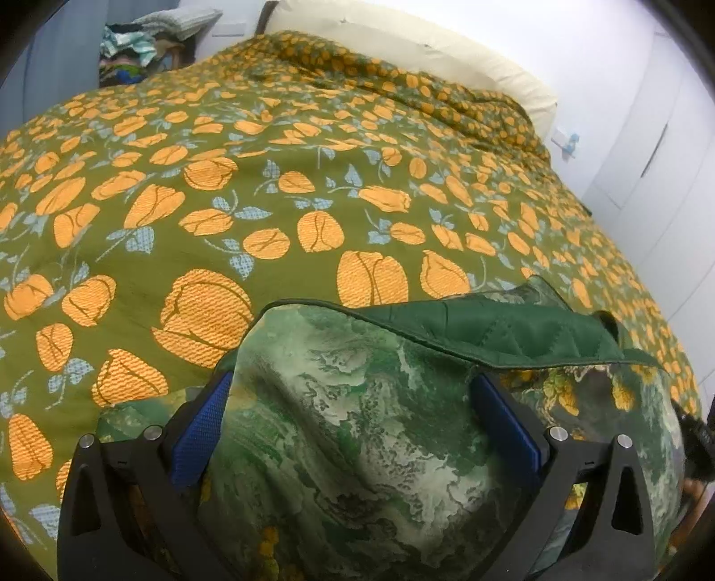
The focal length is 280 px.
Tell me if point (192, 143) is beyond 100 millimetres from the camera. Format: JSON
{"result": true}
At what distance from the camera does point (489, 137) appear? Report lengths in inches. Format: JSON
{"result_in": 34.7}
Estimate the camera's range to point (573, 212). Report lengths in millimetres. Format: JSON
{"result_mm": 680}
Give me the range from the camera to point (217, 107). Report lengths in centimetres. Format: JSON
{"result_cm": 32.8}
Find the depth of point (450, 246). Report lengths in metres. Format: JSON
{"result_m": 0.229}
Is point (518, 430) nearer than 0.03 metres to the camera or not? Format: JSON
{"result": false}
